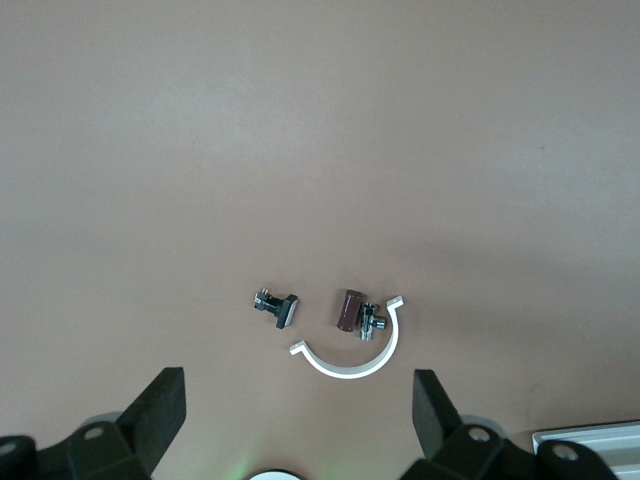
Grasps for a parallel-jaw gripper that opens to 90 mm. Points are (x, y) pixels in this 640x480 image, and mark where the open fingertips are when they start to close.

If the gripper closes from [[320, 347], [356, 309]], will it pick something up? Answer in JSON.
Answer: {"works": false, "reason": "finger_hits_object"}

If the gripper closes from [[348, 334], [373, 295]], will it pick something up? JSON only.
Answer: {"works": true}

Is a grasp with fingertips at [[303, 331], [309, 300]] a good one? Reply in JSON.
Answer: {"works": false, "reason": "misses"}

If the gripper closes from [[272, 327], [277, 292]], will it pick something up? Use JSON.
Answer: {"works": true}

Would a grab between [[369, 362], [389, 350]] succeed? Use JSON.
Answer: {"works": false, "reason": "too_narrow"}

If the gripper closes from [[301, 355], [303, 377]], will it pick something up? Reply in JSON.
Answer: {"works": false, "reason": "misses"}

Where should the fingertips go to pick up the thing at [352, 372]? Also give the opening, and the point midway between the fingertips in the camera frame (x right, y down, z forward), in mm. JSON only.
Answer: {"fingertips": [[358, 352], [368, 382]], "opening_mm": 56, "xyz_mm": [67, 202, 637]}

